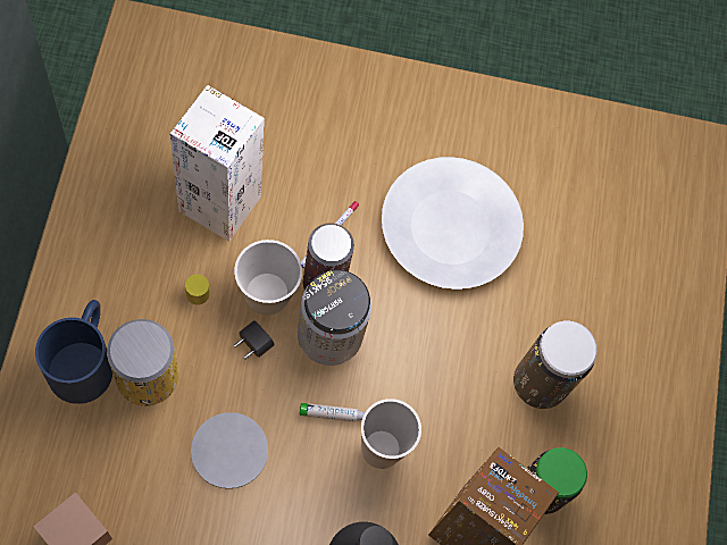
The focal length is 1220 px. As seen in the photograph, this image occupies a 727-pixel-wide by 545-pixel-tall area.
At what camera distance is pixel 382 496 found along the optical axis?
143.4 cm

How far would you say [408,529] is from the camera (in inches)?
56.04

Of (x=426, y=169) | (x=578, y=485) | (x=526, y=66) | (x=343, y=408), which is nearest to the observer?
(x=578, y=485)

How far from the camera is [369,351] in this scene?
4.911 ft

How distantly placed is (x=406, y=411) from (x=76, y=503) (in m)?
0.378

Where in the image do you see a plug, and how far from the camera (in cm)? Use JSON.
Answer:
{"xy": [255, 340], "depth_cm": 146.7}

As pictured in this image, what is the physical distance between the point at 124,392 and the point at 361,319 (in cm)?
29.0

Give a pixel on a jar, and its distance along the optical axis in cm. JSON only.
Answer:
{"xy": [333, 317], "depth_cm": 137.0}

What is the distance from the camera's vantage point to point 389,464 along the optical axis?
1.411 m

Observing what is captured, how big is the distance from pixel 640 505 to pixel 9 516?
735 millimetres

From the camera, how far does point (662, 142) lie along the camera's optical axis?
1.641 meters

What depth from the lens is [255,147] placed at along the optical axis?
1.392 m

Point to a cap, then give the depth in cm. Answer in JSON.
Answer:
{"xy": [197, 288], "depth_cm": 147.1}

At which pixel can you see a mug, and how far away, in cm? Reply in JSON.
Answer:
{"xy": [75, 357], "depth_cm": 145.5}

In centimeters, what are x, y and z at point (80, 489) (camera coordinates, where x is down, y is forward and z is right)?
(25.0, 140.4, -32.6)

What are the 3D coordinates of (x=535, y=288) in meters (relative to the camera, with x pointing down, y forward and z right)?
(0.021, 1.547, 0.218)

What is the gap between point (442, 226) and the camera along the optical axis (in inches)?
61.48

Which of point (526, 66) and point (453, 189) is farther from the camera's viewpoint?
point (526, 66)

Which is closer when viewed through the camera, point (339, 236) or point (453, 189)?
point (339, 236)

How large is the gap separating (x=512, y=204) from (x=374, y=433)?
1.141 feet

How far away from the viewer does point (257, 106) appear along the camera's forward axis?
63.11 inches
